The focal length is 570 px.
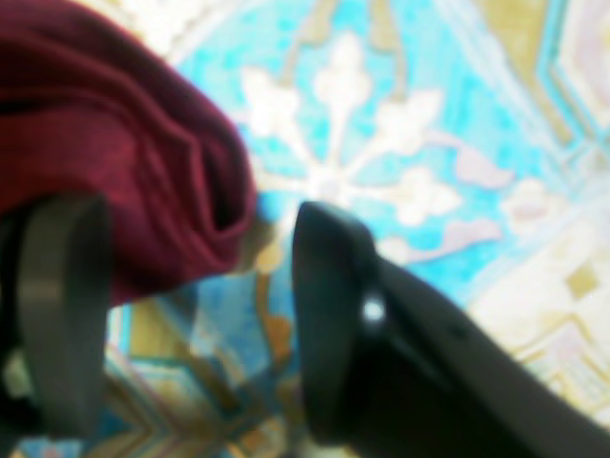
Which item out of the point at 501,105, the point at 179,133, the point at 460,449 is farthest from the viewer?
the point at 501,105

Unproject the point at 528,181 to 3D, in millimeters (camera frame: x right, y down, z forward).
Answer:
(50, -11, 148)

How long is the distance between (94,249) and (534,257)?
106 mm

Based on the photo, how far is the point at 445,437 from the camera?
7.3 centimetres

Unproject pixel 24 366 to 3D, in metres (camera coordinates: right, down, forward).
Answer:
(-0.041, 0.020, 0.077)

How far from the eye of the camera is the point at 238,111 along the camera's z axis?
5.21 inches

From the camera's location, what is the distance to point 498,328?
5.96 inches

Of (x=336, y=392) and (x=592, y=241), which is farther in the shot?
(x=592, y=241)

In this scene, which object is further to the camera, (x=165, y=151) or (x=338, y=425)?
(x=165, y=151)

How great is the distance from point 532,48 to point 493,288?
0.181 ft

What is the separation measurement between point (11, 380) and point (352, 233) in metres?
0.06

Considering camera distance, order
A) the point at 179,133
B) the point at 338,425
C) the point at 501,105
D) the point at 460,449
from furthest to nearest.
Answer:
the point at 501,105
the point at 179,133
the point at 338,425
the point at 460,449

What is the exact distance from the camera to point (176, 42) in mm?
128

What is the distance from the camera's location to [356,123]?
0.14 m

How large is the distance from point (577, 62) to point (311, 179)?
6.5cm

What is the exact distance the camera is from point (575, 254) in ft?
0.50

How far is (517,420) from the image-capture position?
6.5cm

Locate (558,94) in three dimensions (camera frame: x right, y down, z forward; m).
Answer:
(0.056, -0.030, 0.146)

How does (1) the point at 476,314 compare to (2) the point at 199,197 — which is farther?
(1) the point at 476,314

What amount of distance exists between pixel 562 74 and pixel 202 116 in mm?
83

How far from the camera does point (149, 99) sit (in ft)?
0.37

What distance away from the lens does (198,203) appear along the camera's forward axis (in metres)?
0.12

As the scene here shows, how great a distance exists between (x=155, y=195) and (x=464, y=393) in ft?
0.24
